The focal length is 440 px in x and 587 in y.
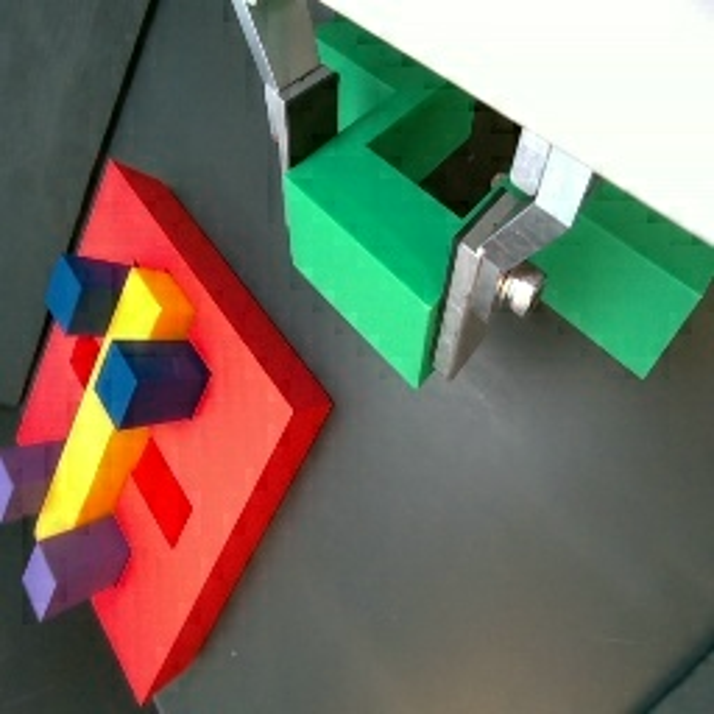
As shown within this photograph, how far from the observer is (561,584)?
250mm

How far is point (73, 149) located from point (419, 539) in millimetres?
425

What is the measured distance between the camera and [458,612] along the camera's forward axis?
0.277m

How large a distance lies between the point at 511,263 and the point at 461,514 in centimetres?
19.5

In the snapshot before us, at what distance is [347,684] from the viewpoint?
0.315 metres

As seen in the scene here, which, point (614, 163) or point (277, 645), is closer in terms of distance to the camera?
point (614, 163)

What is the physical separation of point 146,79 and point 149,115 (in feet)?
0.089

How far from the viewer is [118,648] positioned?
34.9 cm

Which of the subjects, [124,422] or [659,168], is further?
[124,422]

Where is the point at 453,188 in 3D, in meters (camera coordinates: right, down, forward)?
(0.065, -0.080, 0.271)

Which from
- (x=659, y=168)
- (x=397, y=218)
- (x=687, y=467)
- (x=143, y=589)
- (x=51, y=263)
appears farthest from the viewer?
(x=51, y=263)

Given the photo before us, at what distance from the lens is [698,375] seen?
22.1 cm

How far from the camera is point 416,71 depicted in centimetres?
18.9

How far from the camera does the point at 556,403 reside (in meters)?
0.251

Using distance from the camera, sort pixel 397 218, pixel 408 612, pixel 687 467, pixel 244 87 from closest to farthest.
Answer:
pixel 397 218 < pixel 687 467 < pixel 408 612 < pixel 244 87

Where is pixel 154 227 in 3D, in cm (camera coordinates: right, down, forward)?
(-14.6, -7.5, 32.8)

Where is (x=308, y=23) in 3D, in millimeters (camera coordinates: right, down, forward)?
(-13, -83, 143)

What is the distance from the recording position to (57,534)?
31.6 cm

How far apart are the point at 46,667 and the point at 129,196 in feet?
1.054

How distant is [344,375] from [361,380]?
1.4 cm

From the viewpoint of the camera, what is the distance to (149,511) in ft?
1.091

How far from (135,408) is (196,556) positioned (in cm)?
9.7

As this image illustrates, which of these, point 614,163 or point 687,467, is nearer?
point 614,163
